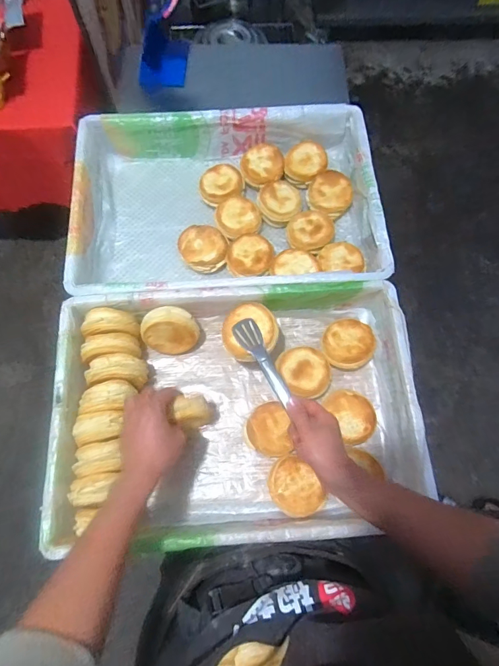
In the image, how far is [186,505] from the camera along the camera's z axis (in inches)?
26.71

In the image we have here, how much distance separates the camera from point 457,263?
163.1 centimetres

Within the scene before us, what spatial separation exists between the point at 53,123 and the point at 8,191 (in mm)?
410

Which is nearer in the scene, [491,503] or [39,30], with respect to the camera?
[39,30]

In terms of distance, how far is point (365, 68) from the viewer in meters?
2.34

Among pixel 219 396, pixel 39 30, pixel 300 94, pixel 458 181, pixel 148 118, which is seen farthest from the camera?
pixel 458 181

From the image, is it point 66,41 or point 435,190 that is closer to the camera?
point 66,41

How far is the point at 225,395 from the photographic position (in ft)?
2.41

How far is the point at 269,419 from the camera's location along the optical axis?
0.68 metres

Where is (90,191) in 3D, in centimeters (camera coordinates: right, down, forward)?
(-33.4, -29.8, 80.1)

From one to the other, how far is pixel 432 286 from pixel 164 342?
1367 mm

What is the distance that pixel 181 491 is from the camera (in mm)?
683

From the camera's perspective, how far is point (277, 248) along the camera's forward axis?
85.2 cm

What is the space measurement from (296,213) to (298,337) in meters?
0.28

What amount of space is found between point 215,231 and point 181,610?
651 millimetres

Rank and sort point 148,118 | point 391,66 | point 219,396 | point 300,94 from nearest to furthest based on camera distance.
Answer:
point 219,396 < point 148,118 < point 300,94 < point 391,66

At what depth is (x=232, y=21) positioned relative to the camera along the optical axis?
1775 mm

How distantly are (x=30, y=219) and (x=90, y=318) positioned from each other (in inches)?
52.78

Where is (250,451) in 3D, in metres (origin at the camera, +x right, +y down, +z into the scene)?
(0.002, 0.220, 0.705)

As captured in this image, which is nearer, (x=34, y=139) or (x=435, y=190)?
(x=34, y=139)

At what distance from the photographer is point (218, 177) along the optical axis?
33.93 inches

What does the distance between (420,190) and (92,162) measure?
1.80 meters

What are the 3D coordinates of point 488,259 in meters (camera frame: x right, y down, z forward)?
(1.160, -0.354, 1.845)
